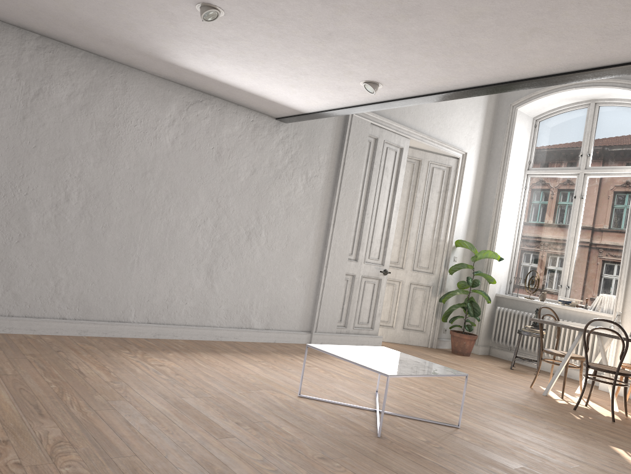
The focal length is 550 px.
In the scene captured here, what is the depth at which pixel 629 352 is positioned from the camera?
659 centimetres

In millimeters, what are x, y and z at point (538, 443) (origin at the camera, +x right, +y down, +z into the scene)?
(1589, 1437, 3899)

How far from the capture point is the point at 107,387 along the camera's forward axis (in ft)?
11.5

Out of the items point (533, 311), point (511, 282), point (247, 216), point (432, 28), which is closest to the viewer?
point (432, 28)

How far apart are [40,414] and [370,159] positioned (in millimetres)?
5047

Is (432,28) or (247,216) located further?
(247,216)

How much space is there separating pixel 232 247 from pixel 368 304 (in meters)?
2.25

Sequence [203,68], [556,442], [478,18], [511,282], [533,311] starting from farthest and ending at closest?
1. [511,282]
2. [533,311]
3. [203,68]
4. [556,442]
5. [478,18]

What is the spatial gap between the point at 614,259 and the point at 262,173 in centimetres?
491

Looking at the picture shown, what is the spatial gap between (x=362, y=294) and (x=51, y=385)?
4.37 meters

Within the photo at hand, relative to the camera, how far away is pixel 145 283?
5.23 metres

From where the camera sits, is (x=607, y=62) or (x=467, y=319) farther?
(x=467, y=319)

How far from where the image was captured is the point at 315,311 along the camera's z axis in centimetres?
654

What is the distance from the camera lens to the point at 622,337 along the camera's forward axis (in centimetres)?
507

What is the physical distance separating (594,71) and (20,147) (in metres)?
4.29

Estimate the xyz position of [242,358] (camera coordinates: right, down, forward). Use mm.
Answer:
(-677, 1084, 5064)

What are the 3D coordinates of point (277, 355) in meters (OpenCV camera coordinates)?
(-0.38, 1.14, 5.52)

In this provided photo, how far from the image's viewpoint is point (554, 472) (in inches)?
131

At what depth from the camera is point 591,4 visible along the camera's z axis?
261 centimetres

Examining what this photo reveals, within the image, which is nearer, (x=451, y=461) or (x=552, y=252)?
(x=451, y=461)

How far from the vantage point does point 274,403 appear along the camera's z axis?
3.79 meters

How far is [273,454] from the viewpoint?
2.85 metres

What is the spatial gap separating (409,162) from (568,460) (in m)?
4.98
